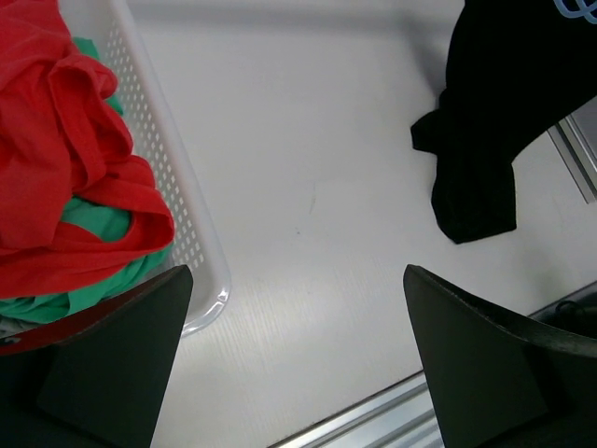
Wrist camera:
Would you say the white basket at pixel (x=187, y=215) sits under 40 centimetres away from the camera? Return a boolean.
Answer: true
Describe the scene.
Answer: A white basket holding red and green cloth sits at the left on a pale, smooth surface. A piece of black fabric hangs at the upper right, with part of something blue near the corner. Two dark gripper fingers reach in from the bottom, and silvery metal edging runs along the lower right.
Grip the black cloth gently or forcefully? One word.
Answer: Gently
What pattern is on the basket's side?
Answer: Rows of small holes
